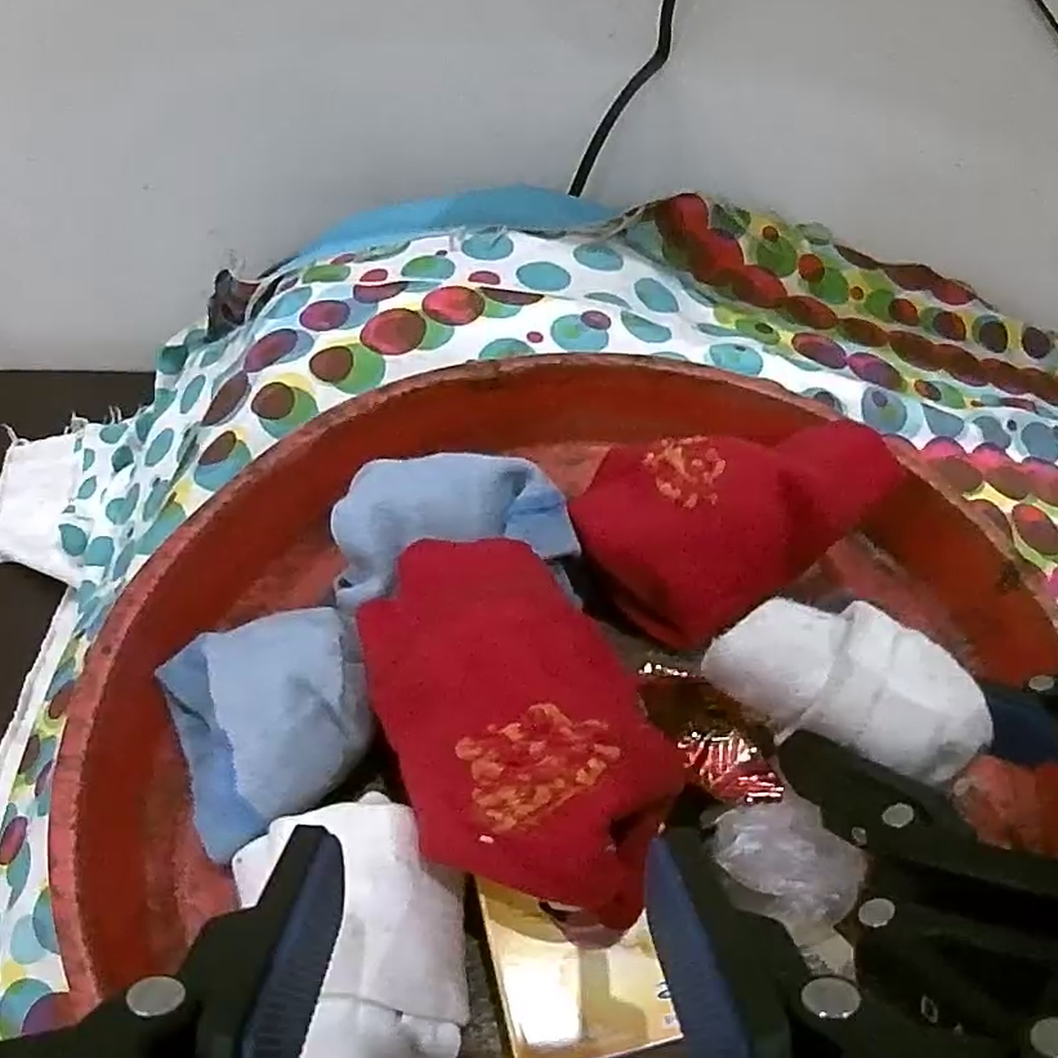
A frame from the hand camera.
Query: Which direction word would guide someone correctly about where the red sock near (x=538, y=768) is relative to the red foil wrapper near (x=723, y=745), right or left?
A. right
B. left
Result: B.
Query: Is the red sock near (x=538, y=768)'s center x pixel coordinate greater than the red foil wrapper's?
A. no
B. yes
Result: A.
